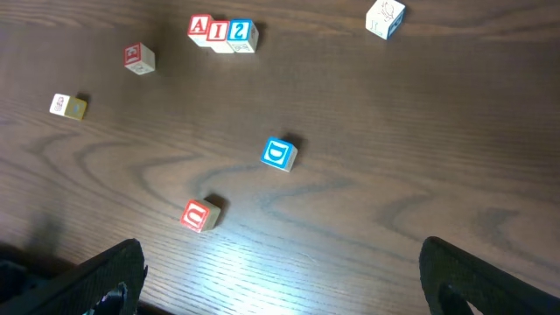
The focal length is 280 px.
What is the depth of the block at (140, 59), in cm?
39.7
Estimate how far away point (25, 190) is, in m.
0.453
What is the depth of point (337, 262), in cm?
31.1
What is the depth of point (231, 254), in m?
0.344
